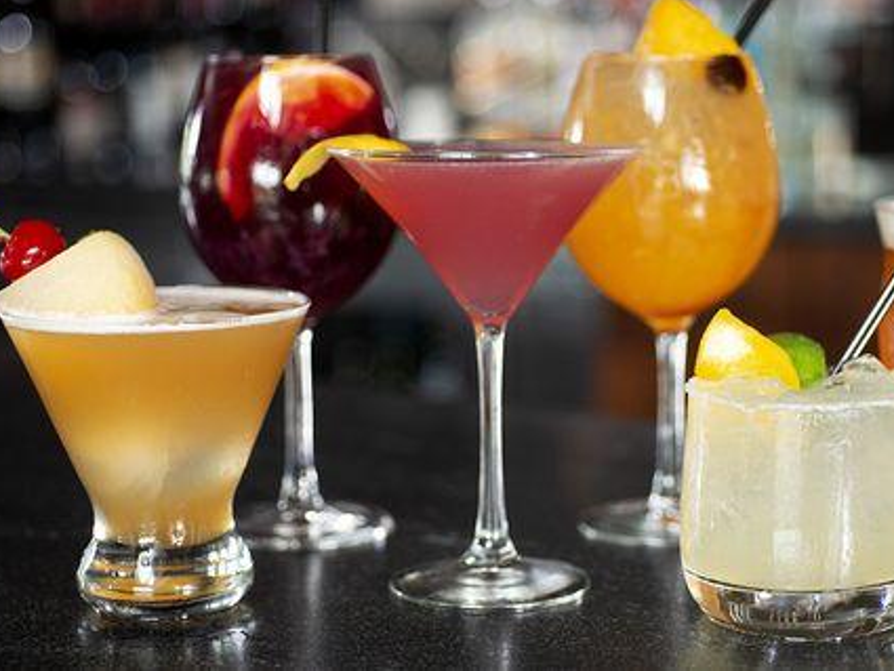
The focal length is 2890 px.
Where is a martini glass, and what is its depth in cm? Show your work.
Location: (489, 280)
Edge pixels: (484, 141), (493, 608)
Size in pixels = √((493 - 484)² + (608 - 141)²) = 467 px
Actual size ≈ 18.4 cm
Distance = focal length · actual size / size in pixels = 2890 · 18.4 / 467 = 113.9 cm
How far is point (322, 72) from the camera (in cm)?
128.5
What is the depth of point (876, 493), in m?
1.06
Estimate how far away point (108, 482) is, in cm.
109.4
